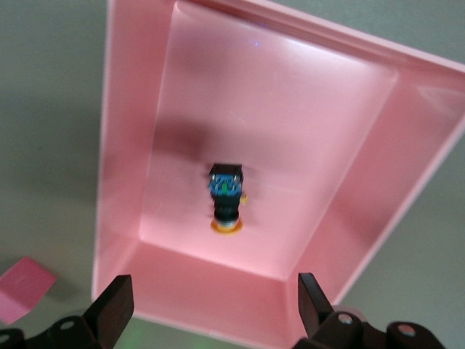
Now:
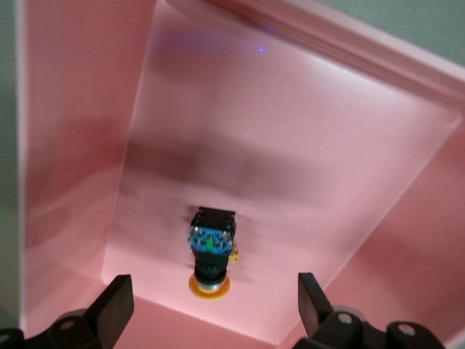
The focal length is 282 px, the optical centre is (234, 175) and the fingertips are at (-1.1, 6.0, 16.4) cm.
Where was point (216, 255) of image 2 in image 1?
[230, 197]
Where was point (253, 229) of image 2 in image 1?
[256, 179]
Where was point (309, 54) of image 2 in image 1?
[287, 39]
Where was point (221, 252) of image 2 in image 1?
[234, 194]
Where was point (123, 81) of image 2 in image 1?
[152, 77]
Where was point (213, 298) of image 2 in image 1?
[231, 233]
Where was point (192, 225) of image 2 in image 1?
[210, 175]
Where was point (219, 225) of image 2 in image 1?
[230, 173]
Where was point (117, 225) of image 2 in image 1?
[150, 187]
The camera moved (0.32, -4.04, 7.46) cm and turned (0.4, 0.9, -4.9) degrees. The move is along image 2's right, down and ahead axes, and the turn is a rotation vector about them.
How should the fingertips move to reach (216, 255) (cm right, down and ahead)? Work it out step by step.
In image 1: (230, 197)
Lens distortion: small
Corrected for the turn = (230, 197) rotated by (-0.4, -0.9, 4.9) degrees = (224, 198)
Disparity in y = 198 - 255 = -57 px
Pixels from centre = 198 - 175 = 23 px
Depth = (focal length × move down - pixels from centre × move ahead) / disparity = (282 × (-4.04) - 23 × 7.46) / (-57) = (-1139.28 - 171.58) / (-57) = -1310.86 / (-57) = 23.0 cm
Right of the camera = (x - centre x) × depth / focal length = (216 - 234) × 23.0 / 282 = -1.5 cm
Down from the camera = (y - centre y) × depth / focal length = (255 - 175) × 23.0 / 282 = 6.5 cm
From the fingertips = (right, down, depth) - fingertips = (-1.5, 6.5, 23.0) - (-1.1, 6.0, 16.4) = (-0.4, 0.5, 6.6) cm
Between the fingers? no
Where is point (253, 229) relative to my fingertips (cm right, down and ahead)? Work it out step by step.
In image 1: (256, 179)
Lens distortion: small
Corrected for the turn = (256, 179) rotated by (-0.4, -0.9, 4.9) degrees = (251, 183)
Disparity in y = 183 - 229 = -46 px
Pixels from centre = 183 - 175 = 8 px
Depth = (focal length × move down - pixels from centre × move ahead) / disparity = (282 × (-4.04) - 8 × 7.46) / (-46) = (-1139.28 - 59.68) / (-46) = -1198.96 / (-46) = 26.1 cm
Right of the camera = (x - centre x) × depth / focal length = (253 - 234) × 26.1 / 282 = 1.8 cm
Down from the camera = (y - centre y) × depth / focal length = (229 - 175) × 26.1 / 282 = 5.0 cm
From the fingertips = (right, down, depth) - fingertips = (1.8, 5.0, 26.1) - (-1.1, 6.0, 16.4) = (2.9, -1.0, 9.7) cm
Between the fingers? no
